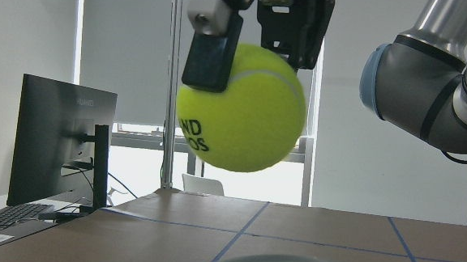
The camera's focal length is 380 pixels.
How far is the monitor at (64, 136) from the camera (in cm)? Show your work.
Actual size ≈ 31.7 cm
Edges: (57, 195), (71, 83)
Apparent size = √((71 - 57)² + (195 - 83)²) = 113 px
Depth = focal length × actual size / apparent size = 380 × 31.7 / 113 = 106.6 cm
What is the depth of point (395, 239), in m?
0.978
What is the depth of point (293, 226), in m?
1.020
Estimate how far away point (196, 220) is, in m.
1.006
